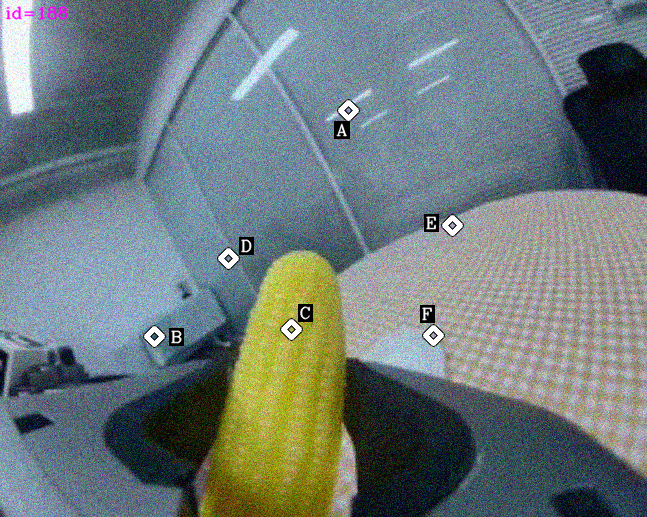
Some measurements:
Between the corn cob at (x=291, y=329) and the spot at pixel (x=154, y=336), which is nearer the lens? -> The corn cob at (x=291, y=329).
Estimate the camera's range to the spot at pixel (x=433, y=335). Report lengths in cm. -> ~33.0cm.
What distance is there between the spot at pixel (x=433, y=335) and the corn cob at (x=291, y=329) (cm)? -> ~33.1cm.
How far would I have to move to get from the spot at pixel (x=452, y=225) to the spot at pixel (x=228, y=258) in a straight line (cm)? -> ~166.5cm.
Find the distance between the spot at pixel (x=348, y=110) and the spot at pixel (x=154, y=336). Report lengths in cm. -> ~230.9cm.
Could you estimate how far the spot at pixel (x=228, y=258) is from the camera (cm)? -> ~177.6cm.
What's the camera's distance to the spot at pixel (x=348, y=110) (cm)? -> ~88.9cm.
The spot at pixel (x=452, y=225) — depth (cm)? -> ~73.0cm.
